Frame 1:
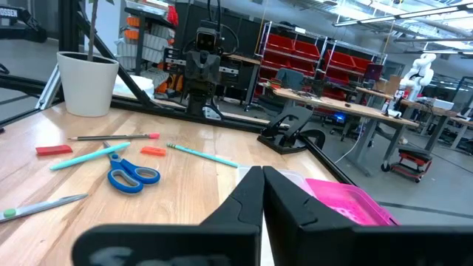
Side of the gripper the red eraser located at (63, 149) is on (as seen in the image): left
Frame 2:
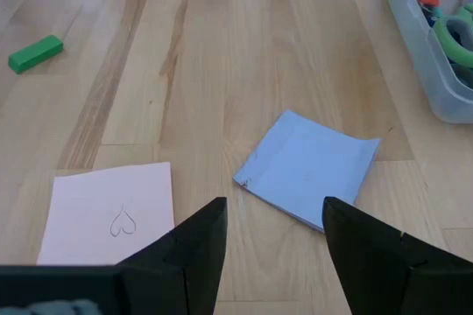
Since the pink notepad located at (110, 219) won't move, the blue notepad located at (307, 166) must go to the left in the image to meet it.
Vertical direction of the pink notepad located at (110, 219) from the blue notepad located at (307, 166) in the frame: down
